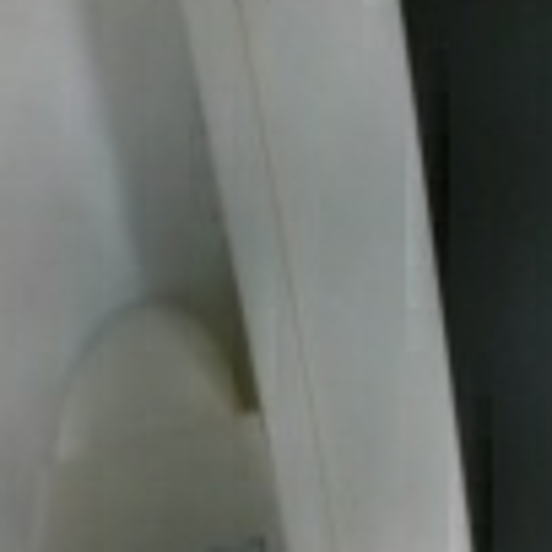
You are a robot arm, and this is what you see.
[request] What distance separates the spot at (192, 127) from the camera?
[reply] About 13.6 cm from the camera.
[request] Of the spot at (289, 354) and the spot at (35, 419), which has the smaller depth?
[reply] The spot at (289, 354) is closer.
[request] How far off is the spot at (13, 392) from whoever took this picture?
[reply] Depth: 13.8 cm.
